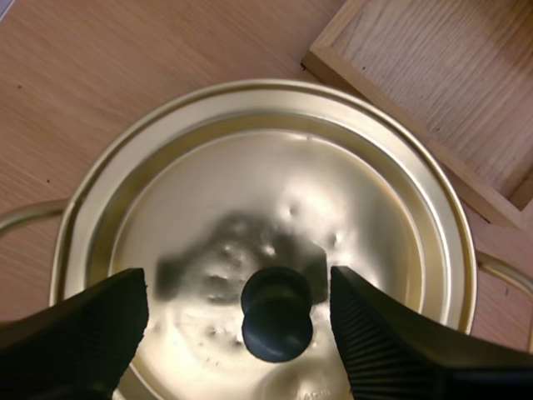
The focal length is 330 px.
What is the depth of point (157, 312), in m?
0.131
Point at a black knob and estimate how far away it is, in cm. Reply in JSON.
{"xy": [276, 312], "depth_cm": 10.3}
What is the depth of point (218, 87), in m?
0.119
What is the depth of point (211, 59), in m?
0.190
